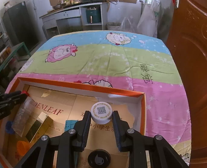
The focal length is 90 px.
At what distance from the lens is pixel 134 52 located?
24.4 cm

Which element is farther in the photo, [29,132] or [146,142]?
[29,132]

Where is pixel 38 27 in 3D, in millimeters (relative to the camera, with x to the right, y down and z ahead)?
(-1762, -1579, 1724)

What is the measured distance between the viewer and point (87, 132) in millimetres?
86

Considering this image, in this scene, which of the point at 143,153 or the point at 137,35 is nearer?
the point at 143,153

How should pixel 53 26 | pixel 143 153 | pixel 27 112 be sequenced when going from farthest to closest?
pixel 53 26 > pixel 27 112 > pixel 143 153

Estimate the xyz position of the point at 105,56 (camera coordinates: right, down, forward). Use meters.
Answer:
(0.005, -0.070, 0.233)

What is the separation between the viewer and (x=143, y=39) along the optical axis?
0.991 ft

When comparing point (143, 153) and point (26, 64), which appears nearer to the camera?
point (143, 153)

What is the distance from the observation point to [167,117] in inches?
5.08

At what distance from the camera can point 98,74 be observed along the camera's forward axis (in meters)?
0.195

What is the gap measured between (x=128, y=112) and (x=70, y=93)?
4.26 inches

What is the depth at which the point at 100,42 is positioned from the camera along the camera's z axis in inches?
11.18

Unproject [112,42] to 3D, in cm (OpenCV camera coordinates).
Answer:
(2.8, -13.3, 27.9)

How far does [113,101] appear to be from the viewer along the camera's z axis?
0.484ft

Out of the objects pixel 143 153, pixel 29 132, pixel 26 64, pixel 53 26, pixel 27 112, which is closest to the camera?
pixel 143 153

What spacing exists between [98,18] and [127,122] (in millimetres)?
1550

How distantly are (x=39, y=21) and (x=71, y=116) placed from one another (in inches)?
108.95

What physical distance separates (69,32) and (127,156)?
1.896 meters

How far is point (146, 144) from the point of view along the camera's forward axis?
0.202 feet

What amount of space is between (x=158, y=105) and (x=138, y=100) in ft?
0.169

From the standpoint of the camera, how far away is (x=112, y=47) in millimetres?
260

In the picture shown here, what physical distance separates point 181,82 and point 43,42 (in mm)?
2865
